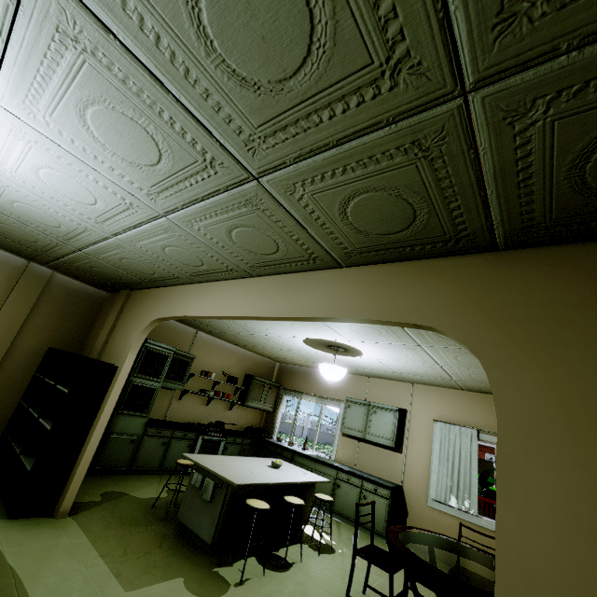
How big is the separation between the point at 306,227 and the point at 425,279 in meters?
0.82

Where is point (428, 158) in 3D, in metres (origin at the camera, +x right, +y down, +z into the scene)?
(0.54, -0.58, 1.24)

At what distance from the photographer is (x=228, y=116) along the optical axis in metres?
1.29

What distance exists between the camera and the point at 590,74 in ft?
2.82

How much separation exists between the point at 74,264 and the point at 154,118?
3638mm

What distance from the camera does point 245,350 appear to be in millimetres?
7848

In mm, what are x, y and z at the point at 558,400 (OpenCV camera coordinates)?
(1121, 441, 1288)

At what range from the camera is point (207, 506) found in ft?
11.6

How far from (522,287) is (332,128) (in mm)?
1249

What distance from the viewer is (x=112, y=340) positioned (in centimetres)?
438

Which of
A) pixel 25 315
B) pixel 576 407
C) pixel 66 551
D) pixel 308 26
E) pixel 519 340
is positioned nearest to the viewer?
pixel 308 26

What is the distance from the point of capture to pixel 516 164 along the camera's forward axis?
1174 mm

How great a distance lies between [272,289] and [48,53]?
1.92 m

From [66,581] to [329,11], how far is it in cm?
402

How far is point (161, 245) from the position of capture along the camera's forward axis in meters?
2.77

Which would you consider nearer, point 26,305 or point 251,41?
point 251,41

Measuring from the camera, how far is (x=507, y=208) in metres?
1.39

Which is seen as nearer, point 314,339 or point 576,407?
point 576,407

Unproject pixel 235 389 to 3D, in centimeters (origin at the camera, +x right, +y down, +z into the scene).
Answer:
(-160, 230, 756)

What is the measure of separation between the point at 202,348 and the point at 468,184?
6521mm

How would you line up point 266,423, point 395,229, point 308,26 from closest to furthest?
1. point 308,26
2. point 395,229
3. point 266,423

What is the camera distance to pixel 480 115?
1035mm
